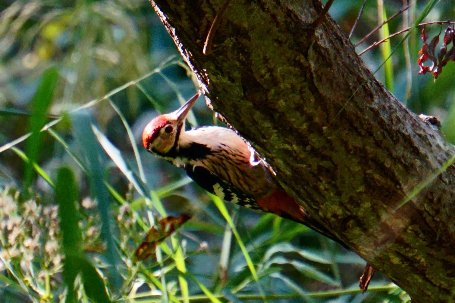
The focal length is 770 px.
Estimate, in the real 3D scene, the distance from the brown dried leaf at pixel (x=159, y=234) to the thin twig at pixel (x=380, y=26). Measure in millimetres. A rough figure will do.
224

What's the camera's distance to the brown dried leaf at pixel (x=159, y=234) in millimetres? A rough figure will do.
572

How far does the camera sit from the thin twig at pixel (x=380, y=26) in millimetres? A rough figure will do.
560

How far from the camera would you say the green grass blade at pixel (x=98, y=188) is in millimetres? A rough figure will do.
486

